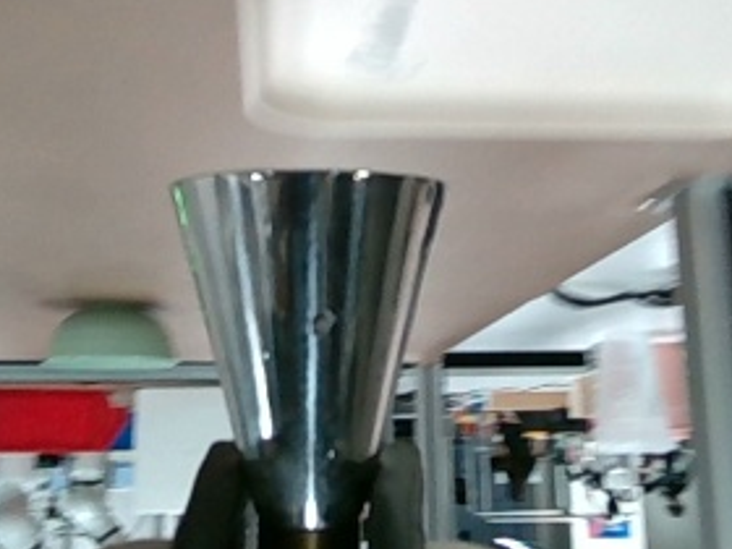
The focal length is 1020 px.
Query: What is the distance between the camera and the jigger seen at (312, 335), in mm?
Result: 138 millimeters
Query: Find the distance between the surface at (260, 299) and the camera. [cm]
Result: 13.8 centimeters
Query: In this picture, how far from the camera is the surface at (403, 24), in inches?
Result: 12.9 inches
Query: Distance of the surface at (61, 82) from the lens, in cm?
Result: 38.7 centimeters
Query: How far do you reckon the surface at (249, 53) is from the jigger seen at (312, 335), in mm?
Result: 215 millimeters
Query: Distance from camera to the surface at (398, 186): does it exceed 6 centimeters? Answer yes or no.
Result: yes
